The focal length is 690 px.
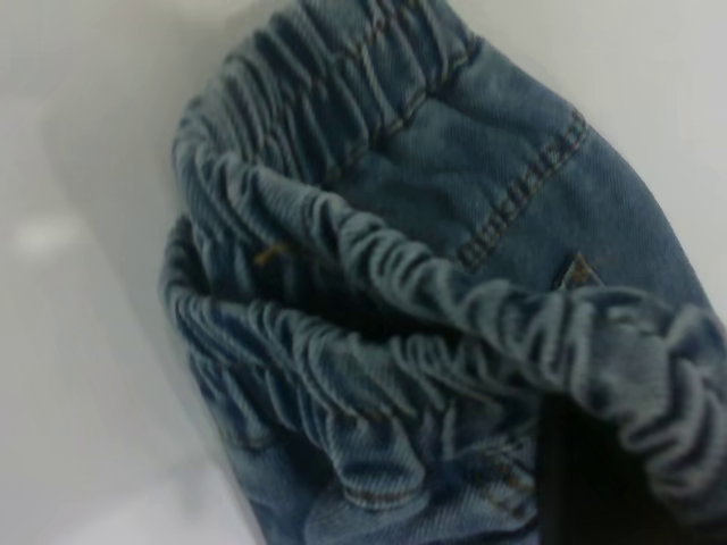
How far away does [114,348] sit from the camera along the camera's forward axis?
183mm

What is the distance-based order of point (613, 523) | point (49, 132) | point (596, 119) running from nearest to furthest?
point (613, 523), point (49, 132), point (596, 119)

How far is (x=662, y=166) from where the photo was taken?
10.88 inches

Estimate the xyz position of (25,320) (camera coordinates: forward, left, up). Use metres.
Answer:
(0.171, 0.084, -0.010)

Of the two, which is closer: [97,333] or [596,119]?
[97,333]

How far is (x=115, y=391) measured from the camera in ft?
0.605

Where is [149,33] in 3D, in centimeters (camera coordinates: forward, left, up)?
(17.9, 5.6, 6.3)

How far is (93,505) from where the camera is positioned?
0.185 meters

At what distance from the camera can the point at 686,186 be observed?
28.5 cm

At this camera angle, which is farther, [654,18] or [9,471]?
[654,18]

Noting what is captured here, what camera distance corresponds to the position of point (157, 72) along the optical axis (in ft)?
0.592

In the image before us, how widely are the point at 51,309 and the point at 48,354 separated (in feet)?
0.038

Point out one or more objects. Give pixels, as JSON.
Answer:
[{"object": "elastic waistband", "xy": [375, 271]}]

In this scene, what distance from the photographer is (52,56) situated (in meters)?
0.168

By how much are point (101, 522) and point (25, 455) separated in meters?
0.028

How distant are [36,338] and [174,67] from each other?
0.253 ft

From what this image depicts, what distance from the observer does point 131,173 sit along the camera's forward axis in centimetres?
18.0

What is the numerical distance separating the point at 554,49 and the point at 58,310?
0.180m
